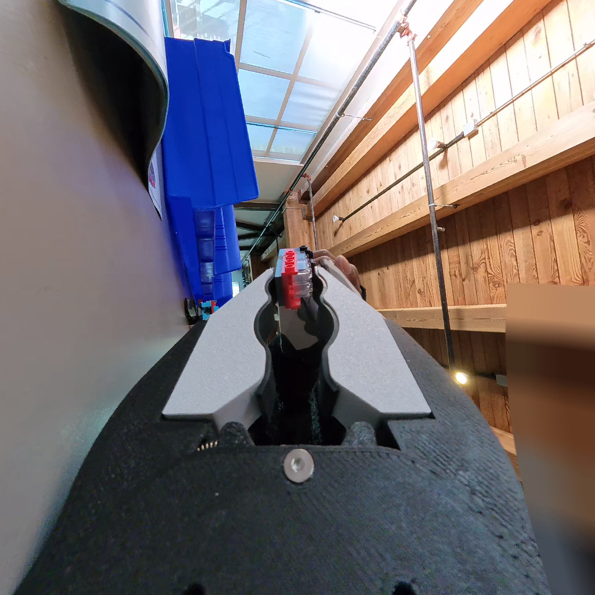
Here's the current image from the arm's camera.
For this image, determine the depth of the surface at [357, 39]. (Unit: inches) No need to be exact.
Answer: 103 inches
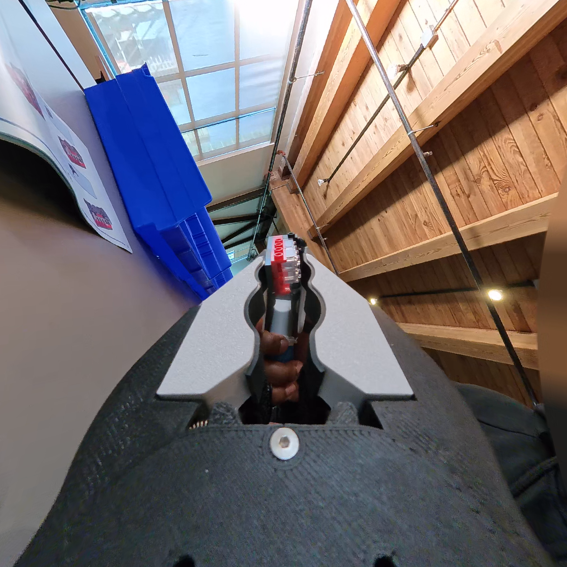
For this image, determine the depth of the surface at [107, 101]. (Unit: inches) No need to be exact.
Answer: 14 inches
